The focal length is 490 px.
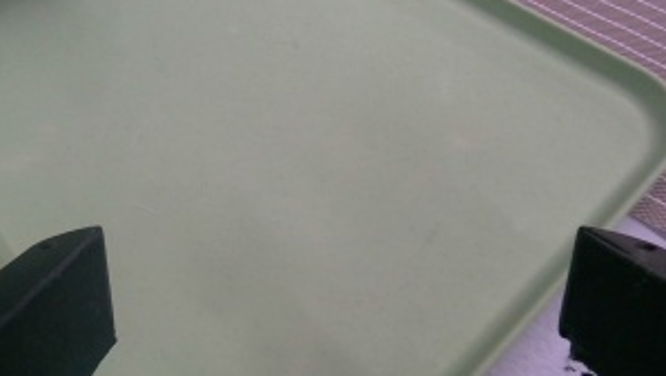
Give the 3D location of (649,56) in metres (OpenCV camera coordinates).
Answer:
(0.154, -0.064, 0.255)

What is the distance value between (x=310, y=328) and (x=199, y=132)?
108 millimetres

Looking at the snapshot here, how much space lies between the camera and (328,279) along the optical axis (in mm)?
185

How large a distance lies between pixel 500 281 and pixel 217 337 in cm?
10.7

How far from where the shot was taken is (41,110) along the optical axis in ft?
0.77

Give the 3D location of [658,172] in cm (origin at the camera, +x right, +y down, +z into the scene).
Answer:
(12.6, -0.6, 20.0)

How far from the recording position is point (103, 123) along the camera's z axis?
0.23 meters

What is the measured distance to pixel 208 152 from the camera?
0.22 meters

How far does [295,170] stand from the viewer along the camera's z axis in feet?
0.70

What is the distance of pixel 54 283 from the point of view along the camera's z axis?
0.07 meters

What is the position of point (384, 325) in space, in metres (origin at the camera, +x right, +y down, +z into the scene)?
(0.018, 0.050, 0.175)

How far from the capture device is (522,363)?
171 mm

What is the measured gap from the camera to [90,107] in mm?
234

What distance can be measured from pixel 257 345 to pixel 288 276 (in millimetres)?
29

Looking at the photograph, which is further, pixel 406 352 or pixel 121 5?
pixel 121 5

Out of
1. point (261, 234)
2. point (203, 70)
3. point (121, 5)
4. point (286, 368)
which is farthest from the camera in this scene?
point (121, 5)

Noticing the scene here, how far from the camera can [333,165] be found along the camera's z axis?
0.705 ft

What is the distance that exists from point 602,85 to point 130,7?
25.1 cm

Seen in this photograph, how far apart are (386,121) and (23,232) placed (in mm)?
167

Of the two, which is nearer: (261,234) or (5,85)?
(261,234)

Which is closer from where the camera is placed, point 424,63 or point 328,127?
point 328,127

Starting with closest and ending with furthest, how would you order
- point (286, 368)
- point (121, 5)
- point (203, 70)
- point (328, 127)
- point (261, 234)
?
point (286, 368) → point (261, 234) → point (328, 127) → point (203, 70) → point (121, 5)

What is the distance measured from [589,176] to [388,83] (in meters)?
0.10
